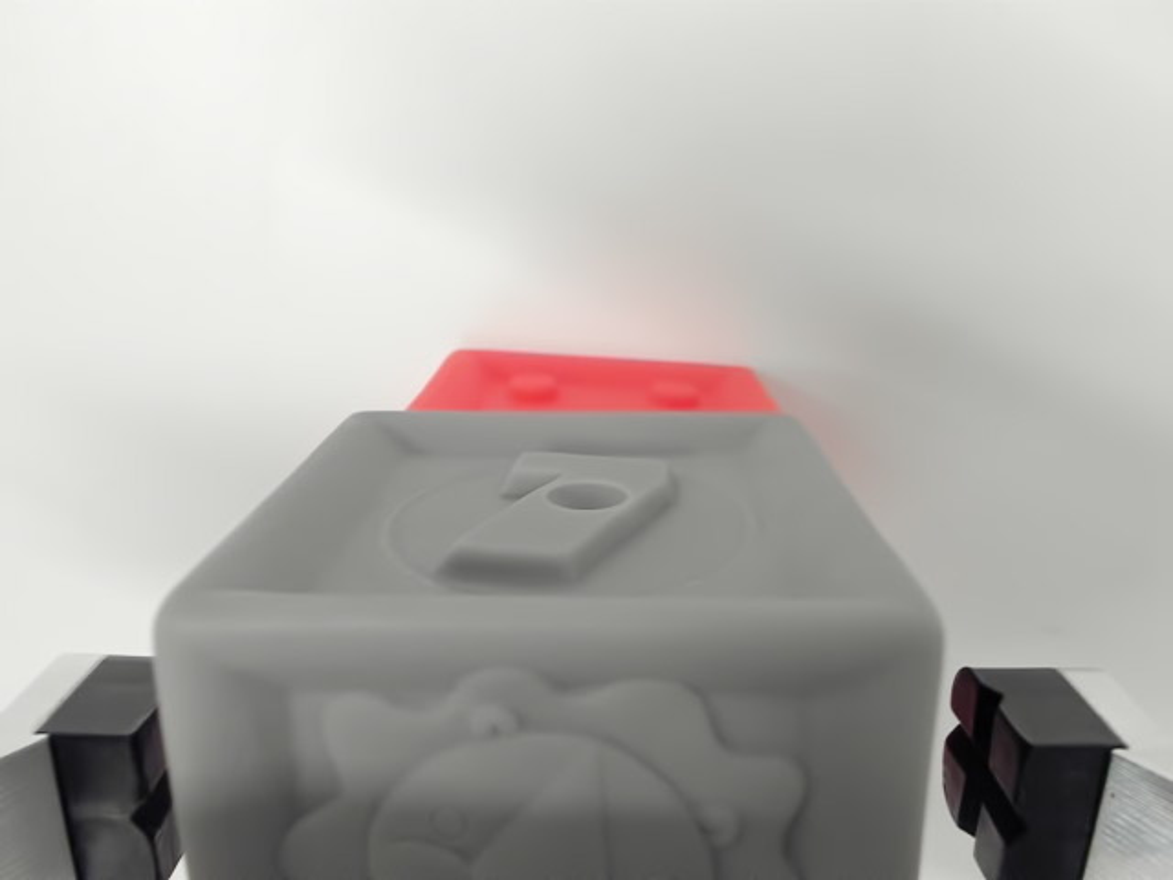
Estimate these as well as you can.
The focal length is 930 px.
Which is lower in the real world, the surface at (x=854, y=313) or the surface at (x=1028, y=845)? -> surface at (x=854, y=313)
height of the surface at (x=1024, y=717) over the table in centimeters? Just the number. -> 7.3
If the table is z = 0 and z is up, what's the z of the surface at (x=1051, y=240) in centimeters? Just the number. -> 0.0
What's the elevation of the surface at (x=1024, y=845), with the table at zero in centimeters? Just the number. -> 7.9
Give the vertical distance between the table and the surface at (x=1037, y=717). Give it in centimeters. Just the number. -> 7.3
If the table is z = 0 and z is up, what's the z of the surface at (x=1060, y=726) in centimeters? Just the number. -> 7.5
